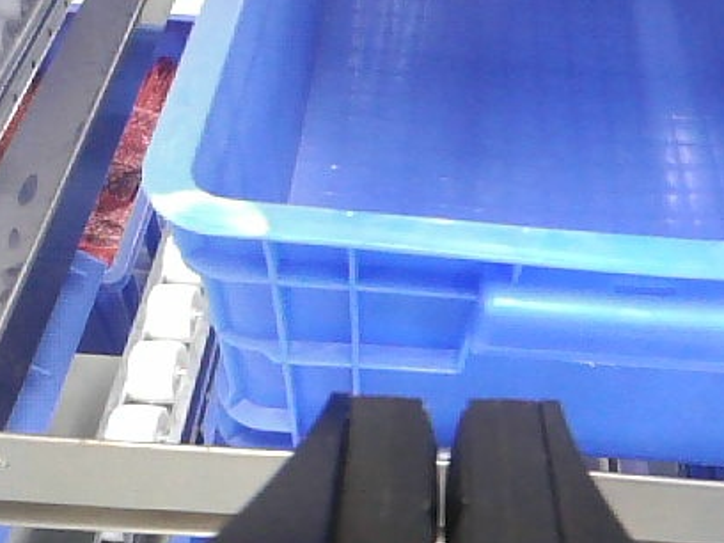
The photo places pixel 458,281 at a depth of 11.0 in.
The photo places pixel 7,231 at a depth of 17.6 in.
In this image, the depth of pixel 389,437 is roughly 4.4 in.
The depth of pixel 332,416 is 4.5 in.
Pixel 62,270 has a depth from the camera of 18.6 in.
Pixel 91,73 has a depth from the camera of 20.6 in.
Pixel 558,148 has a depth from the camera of 19.8 in.
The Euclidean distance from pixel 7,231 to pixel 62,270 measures 1.4 in.
